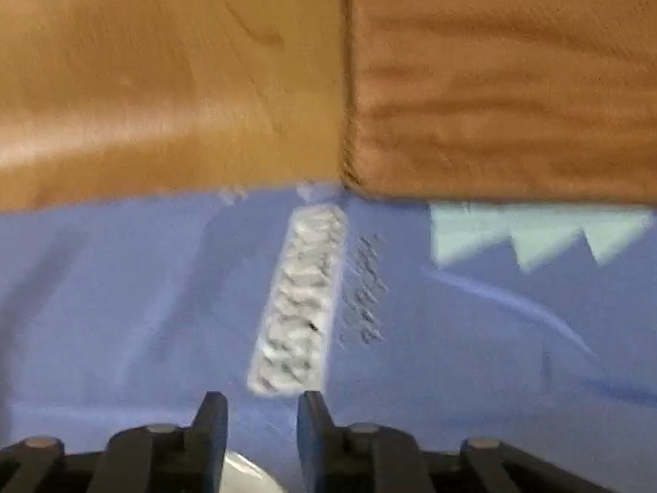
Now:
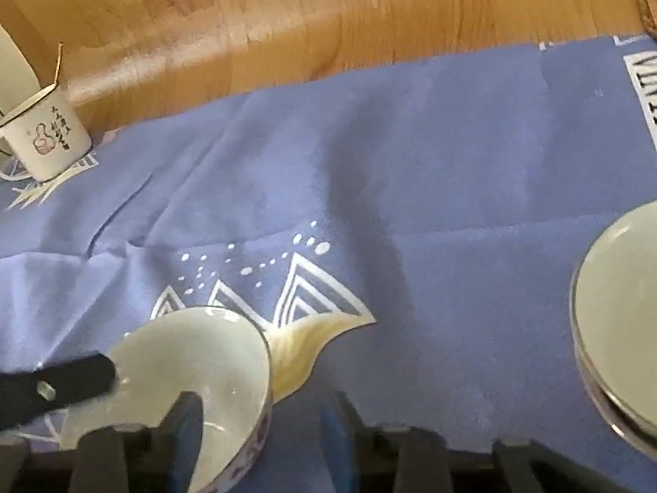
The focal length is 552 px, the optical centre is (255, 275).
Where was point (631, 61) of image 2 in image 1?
[301, 221]
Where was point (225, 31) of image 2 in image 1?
out of view
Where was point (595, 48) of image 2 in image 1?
[278, 202]
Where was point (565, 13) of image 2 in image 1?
[269, 157]
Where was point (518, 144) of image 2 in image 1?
[144, 317]
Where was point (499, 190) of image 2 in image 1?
[107, 367]
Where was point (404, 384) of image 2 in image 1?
out of view
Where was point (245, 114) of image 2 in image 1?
out of view
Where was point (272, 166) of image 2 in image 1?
out of view
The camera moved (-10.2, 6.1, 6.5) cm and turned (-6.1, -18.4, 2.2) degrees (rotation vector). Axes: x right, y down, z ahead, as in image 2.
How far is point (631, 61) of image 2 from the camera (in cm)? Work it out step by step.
Same point in image 1: (301, 221)
Lens distortion: too large to triangulate
Depth ≈ 28.4 cm
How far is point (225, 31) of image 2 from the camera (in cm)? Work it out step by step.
Same point in image 1: out of view, so can't triangulate
Depth ≈ 53.3 cm
